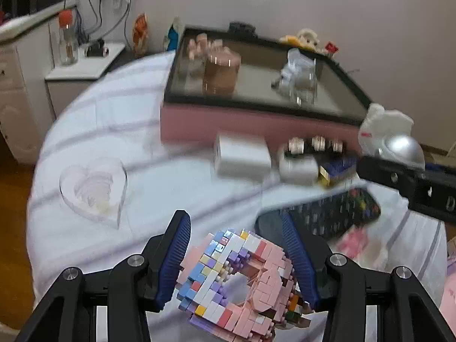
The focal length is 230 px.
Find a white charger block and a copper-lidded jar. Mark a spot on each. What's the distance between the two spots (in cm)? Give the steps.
White charger block: pixel (239, 155), depth ≈ 20.9 cm
Copper-lidded jar: pixel (220, 77), depth ≈ 28.4 cm
Offset in the image plane ≈ 10.2 cm
Depth offset = 28.4 − 20.9 = 7.5 cm
Straight-line distance = √(offset in the image plane² + depth offset²) = √(10.2² + 7.5²) = 12.7 cm
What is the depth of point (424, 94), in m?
1.429
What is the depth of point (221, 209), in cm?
18.7
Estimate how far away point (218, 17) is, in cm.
102.1
